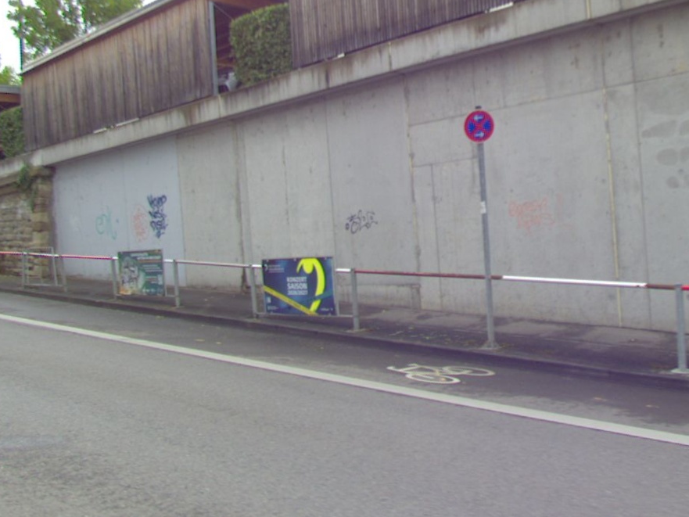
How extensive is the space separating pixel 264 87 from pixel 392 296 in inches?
189

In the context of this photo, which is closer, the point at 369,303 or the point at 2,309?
the point at 369,303

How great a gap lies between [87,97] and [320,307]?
39.6 ft

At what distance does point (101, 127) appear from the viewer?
20.9 metres

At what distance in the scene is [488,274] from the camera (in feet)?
32.0

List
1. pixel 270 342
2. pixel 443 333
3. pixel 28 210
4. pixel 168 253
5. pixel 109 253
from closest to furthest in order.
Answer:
pixel 443 333, pixel 270 342, pixel 109 253, pixel 168 253, pixel 28 210

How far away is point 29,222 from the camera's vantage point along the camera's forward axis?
24115 mm

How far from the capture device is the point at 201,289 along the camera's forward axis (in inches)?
707

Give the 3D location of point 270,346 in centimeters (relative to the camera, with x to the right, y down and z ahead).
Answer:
(-99, 119, 1116)

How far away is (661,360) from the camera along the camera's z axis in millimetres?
8276

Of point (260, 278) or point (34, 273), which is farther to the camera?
point (34, 273)

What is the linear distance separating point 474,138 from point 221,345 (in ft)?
15.6

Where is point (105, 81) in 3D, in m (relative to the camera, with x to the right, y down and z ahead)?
(-6.00, -4.38, 20.64)

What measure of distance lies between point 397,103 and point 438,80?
0.96 meters

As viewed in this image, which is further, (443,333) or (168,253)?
(168,253)

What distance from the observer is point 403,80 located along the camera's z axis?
41.8ft

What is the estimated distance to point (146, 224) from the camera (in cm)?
1965

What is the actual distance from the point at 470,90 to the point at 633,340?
4.55m

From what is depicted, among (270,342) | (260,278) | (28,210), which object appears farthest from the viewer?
(28,210)

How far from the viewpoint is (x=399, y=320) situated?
1230cm

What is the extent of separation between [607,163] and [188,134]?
34.8 ft

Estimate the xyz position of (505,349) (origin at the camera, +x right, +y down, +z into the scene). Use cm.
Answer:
(203, 111, 964)

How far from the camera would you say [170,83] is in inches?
717
